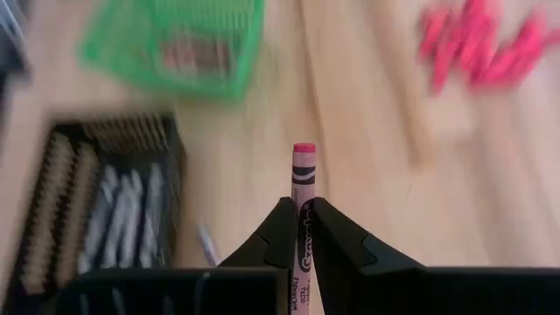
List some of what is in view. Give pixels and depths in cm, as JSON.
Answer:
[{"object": "pink-tipped crayon", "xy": [303, 189], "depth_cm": 10.0}]

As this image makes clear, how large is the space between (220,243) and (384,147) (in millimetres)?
165

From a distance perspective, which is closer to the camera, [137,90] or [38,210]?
[38,210]

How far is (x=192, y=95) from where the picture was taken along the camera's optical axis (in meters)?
0.278

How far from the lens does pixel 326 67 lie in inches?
10.90

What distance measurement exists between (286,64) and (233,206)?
0.149 m

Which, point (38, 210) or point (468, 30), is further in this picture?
point (468, 30)

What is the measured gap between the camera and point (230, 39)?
0.294 metres

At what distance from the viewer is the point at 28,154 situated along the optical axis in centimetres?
28.6

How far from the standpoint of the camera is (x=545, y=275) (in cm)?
3.5

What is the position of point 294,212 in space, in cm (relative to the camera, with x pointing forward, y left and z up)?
(9.1, -0.5, -1.7)

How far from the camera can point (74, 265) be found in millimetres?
239

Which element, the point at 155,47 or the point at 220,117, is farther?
the point at 155,47

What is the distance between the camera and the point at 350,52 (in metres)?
0.279

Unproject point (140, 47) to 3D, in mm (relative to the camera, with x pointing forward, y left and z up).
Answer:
(302, 148, 121)

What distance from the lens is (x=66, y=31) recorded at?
33.0 centimetres

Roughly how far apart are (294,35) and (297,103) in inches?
3.11

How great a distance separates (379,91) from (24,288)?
32.6 centimetres
